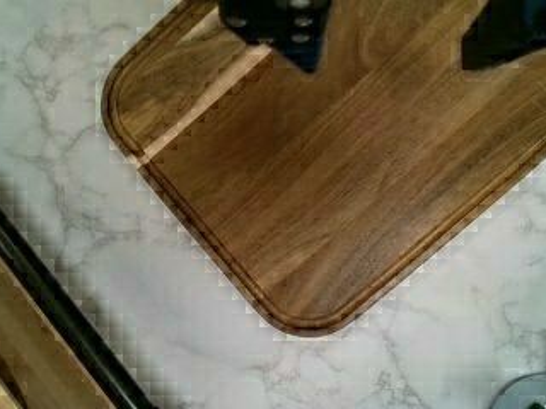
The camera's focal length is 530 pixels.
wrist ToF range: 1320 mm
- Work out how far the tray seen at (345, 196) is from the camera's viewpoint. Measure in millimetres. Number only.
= 450
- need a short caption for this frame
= Gripper above a grooved wooden board on a marble-look surface.
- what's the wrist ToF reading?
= The wrist ToF reads 1320 mm.
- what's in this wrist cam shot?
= A wooden board with rounded corners and a groove along its edge lies on a white marble-patterned surface, with dark gripper fingers at the top of the frame.
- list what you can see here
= A brown wooden board, a white marbled surface, two dark gripper fingers, a black strip beside a wood-coloured area at lower left, and part of a round-edged object at lower right.
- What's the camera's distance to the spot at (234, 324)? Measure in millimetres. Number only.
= 468
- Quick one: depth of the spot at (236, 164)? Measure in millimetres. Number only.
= 465
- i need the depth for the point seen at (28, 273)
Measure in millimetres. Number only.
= 401
